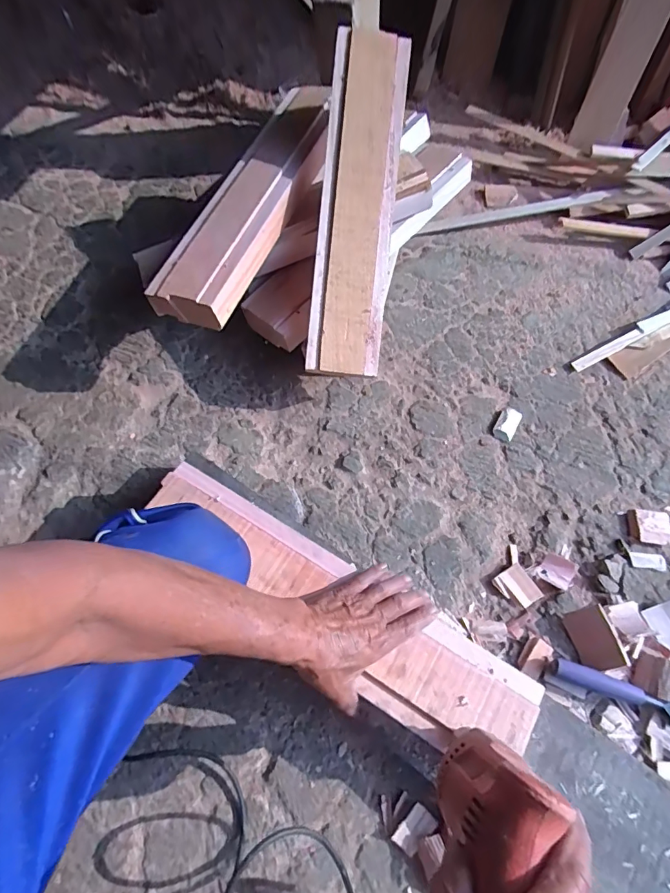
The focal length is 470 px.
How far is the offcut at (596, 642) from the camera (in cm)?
61.8
